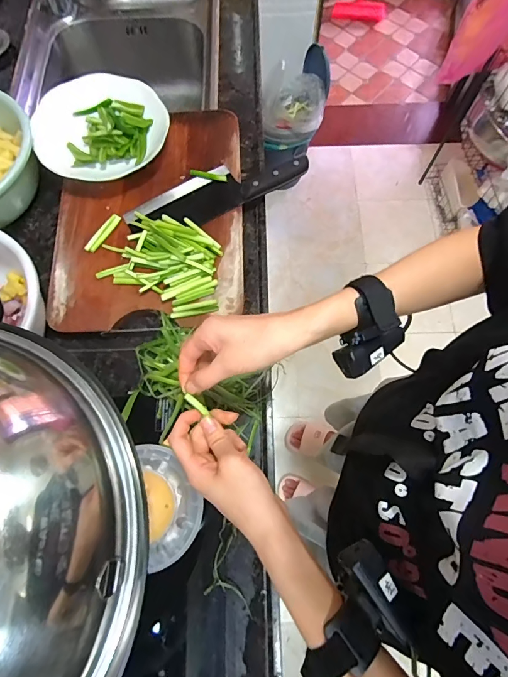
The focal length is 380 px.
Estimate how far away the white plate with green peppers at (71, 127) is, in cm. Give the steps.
Endpoints: (30, 127), (169, 127)
True size ≈ 22.3 cm
Size in the image = 169 - 30 = 139 px
Depth = focal length · true size / size in the image = 380 · 22.3 / 139 = 61.0 cm
